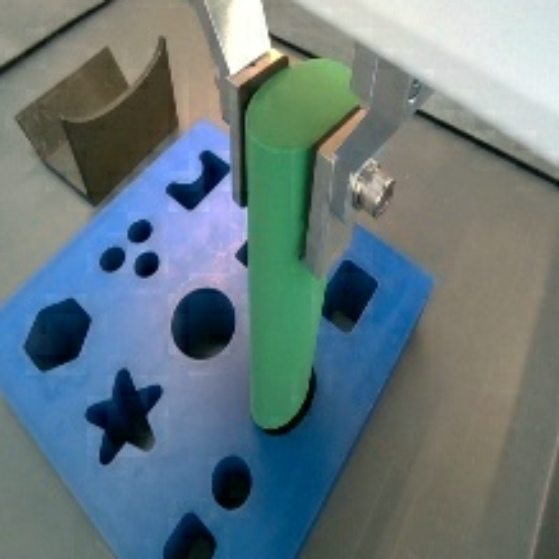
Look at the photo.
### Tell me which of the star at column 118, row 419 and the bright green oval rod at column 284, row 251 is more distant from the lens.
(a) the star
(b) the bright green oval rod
a

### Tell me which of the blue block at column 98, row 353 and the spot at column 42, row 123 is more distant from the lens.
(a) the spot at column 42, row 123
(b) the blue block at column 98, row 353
a

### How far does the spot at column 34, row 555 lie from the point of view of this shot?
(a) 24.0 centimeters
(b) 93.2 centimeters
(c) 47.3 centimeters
a

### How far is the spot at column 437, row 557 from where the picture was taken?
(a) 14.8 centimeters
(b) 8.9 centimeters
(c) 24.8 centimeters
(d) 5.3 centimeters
c

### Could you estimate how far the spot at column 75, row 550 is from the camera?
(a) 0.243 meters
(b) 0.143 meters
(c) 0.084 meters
a

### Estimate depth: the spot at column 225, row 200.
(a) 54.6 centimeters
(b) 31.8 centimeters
b

